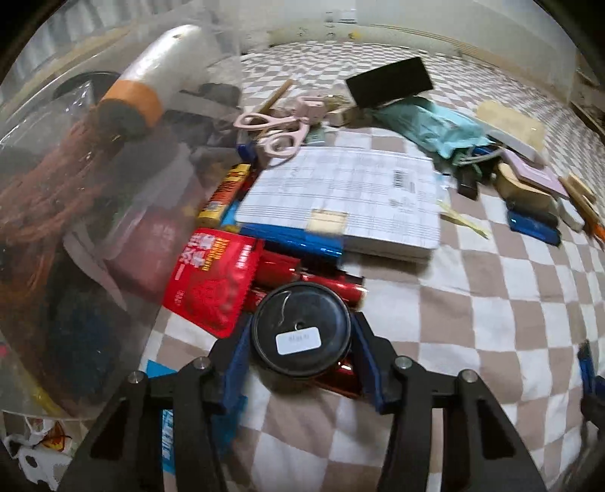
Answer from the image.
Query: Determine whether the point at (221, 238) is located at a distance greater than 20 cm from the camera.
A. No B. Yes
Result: A. No
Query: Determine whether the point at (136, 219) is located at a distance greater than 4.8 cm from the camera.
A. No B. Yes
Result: B. Yes
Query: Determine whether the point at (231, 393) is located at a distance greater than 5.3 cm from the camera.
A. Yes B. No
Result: A. Yes
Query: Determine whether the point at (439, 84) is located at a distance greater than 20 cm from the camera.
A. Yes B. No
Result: A. Yes
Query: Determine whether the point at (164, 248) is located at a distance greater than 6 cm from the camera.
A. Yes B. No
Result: A. Yes
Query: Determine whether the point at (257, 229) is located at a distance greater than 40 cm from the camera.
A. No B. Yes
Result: A. No
